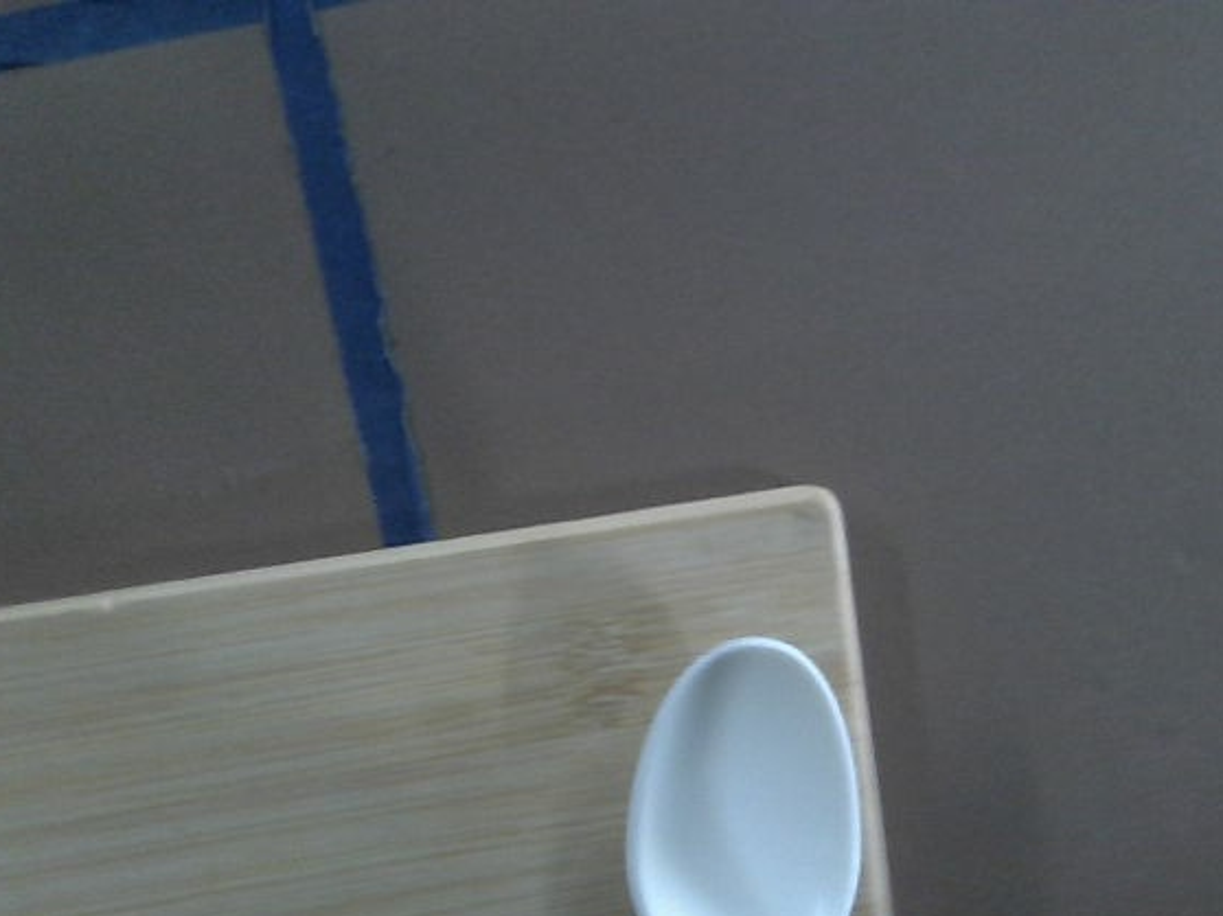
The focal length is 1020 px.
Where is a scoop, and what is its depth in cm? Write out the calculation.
Position in the image: (746, 809)
Edges: (627, 844), (860, 844)
Apparent size = 860 - 627 = 233 px
True size ~ 3.4 cm
Depth = focal length * true size / apparent size = 1020 * 3.4 / 233 = 14.9 cm
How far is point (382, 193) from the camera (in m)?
0.18
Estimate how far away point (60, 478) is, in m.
0.18
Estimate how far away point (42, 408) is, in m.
0.18
